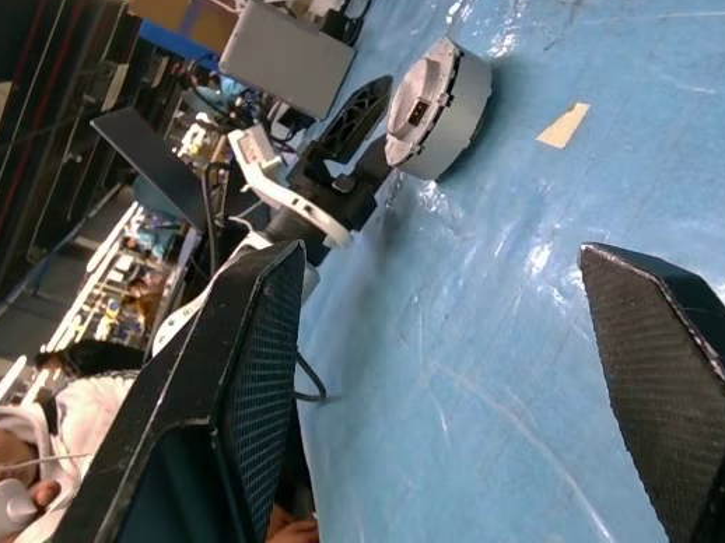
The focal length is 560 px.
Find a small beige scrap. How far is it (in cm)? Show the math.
Position in the image: (556, 136)
Edges: (549, 143), (588, 104)
Size in pixels = √((588 - 549)² + (143 - 104)²) = 55 px
True size ≈ 2.6 cm
Distance = focal length × true size / size in pixels = 560 × 2.6 / 55 = 26.5 cm
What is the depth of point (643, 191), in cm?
20.2
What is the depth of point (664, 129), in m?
0.21
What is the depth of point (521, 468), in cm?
19.7
